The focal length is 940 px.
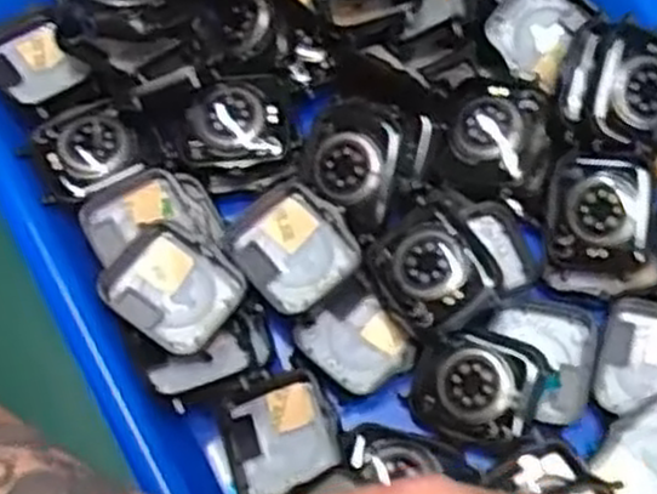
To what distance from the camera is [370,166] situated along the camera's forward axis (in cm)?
33.2

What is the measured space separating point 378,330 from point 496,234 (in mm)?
54

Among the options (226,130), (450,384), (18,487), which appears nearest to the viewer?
(18,487)

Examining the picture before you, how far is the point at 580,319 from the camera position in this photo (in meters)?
0.32

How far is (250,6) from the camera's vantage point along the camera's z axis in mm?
368

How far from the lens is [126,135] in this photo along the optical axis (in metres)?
0.35

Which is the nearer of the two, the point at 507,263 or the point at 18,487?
the point at 18,487

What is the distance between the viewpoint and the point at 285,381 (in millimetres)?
327

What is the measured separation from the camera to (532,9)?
1.177 ft

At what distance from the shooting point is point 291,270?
33.5cm

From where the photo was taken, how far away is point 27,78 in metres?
0.38

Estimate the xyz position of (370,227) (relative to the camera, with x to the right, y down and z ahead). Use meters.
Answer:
(0.015, -0.007, 0.334)

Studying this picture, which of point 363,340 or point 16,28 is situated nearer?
point 363,340

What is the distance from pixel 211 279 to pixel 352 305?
1.98 inches

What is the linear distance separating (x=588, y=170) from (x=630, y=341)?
0.204ft

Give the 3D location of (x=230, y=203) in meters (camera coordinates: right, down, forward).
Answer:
(-0.036, -0.016, 0.359)

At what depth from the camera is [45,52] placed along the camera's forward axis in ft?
1.25

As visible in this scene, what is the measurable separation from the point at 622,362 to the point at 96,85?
21.8 cm

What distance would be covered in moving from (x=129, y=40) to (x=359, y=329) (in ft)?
0.45

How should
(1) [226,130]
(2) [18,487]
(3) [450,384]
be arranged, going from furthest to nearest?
(1) [226,130] → (3) [450,384] → (2) [18,487]

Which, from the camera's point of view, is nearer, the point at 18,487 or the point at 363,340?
the point at 18,487

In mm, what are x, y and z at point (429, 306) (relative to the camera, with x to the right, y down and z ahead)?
(34, 20, 313)

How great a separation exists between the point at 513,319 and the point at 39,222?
0.563ft
